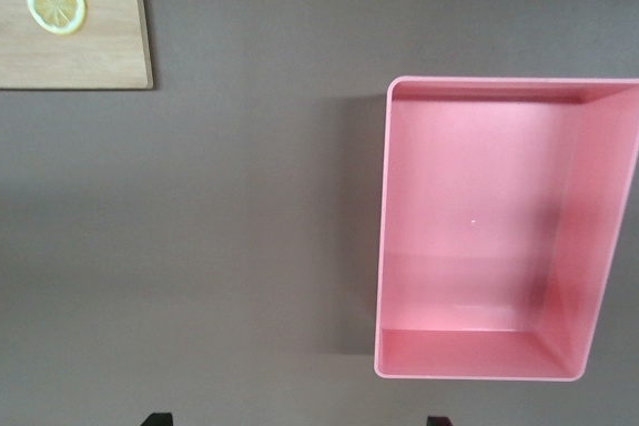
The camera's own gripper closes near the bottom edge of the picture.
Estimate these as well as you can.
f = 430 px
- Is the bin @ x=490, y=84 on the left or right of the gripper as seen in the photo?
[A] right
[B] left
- A
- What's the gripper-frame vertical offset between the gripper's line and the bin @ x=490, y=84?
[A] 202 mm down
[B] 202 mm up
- B
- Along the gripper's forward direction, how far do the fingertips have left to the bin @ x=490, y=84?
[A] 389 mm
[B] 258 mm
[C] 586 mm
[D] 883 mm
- B
